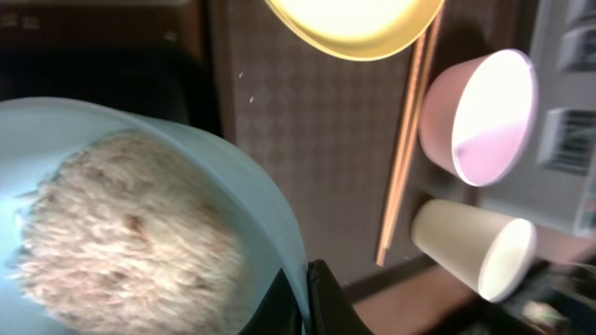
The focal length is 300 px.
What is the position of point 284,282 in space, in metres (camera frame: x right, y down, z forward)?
(-0.004, 0.028, 0.075)

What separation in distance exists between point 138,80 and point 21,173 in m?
0.082

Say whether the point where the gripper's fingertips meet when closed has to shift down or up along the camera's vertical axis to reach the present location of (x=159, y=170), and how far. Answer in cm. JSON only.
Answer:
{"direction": "up", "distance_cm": 3.3}

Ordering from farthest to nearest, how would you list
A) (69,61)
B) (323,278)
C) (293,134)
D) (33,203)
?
(293,134) → (69,61) → (33,203) → (323,278)

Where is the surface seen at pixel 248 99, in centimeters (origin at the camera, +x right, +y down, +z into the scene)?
(-3.5, -4.6, 20.0)

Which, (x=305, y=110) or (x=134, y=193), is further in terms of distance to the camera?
(x=305, y=110)

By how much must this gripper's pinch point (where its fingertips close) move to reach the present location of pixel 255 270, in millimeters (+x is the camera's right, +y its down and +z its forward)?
(-16, 5, 19)

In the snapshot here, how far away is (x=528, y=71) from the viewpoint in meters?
0.271

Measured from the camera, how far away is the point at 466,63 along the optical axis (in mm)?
257

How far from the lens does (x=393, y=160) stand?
0.925ft

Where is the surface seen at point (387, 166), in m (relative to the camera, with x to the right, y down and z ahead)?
(0.081, -0.002, 0.282)

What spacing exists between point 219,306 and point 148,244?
0.036 m

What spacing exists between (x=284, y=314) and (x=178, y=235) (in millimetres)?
65

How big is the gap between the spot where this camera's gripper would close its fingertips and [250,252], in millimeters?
25

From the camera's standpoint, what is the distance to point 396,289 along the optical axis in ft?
1.101

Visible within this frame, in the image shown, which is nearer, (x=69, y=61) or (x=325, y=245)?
(x=69, y=61)

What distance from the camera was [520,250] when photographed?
27.0 centimetres

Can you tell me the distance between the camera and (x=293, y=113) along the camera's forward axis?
22.0 centimetres

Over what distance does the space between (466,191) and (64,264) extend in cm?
37.2

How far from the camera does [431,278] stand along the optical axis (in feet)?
1.202

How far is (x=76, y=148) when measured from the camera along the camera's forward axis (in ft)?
0.344

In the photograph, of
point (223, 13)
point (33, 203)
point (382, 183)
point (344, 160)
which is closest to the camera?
point (33, 203)

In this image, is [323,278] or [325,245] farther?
[325,245]

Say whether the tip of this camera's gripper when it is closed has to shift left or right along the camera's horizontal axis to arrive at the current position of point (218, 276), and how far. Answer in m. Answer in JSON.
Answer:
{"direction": "left", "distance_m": 0.031}

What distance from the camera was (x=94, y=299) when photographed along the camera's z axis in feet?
0.380

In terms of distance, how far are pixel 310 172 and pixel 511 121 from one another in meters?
0.214

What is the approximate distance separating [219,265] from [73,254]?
0.177 ft
